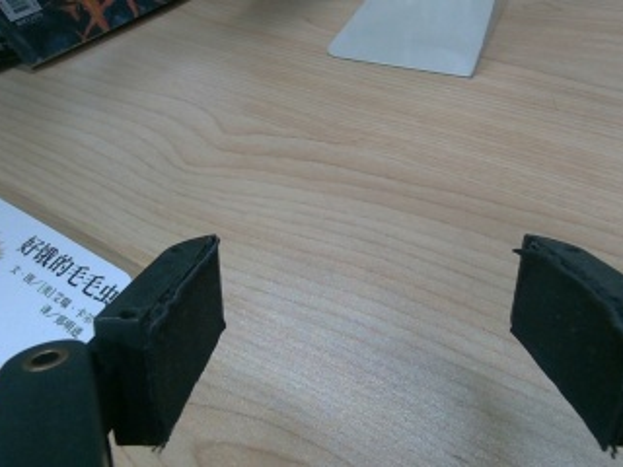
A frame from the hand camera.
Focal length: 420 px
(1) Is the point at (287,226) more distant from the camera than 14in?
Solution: No
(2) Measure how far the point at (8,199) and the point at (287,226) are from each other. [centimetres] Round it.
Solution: 14cm
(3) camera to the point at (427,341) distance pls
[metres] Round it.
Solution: 0.13m
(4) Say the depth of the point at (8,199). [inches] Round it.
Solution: 8in
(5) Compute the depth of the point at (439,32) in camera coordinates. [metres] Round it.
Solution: 0.23m
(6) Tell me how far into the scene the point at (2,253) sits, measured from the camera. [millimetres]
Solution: 169mm
